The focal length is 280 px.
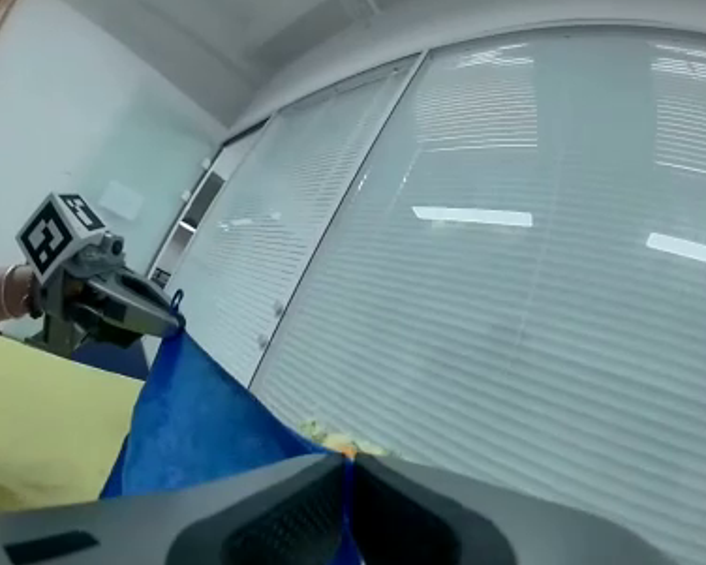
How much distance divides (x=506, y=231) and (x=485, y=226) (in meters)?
0.04

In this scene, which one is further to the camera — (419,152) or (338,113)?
(338,113)

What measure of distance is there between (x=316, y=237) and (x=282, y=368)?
0.38m

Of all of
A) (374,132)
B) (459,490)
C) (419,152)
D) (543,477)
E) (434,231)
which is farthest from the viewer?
(374,132)

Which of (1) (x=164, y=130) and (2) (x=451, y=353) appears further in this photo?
(1) (x=164, y=130)

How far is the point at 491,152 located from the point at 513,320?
0.41 metres

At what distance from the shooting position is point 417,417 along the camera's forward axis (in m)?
0.43

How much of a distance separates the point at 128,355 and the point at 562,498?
1477mm

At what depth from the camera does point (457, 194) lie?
0.60 meters

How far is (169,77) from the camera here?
1931 mm

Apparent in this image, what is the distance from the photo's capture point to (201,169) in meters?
2.29

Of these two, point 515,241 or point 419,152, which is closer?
point 515,241

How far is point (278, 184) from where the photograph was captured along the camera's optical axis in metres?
1.16

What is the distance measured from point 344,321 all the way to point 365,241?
0.21 m

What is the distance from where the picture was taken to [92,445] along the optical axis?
12.87 inches

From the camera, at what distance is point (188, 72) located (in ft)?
6.67

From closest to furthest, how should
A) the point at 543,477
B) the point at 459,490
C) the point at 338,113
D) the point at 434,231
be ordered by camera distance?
the point at 459,490, the point at 543,477, the point at 434,231, the point at 338,113

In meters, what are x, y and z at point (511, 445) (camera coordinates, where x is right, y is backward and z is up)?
(0.229, -0.334, -0.227)

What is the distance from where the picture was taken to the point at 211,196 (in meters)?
2.38

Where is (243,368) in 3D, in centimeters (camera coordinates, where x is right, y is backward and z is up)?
(-30.5, -72.8, -23.5)

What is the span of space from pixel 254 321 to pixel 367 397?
17.54 inches

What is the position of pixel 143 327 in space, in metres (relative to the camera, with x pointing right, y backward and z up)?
(-0.210, -0.242, -0.041)

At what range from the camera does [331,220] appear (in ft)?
2.65
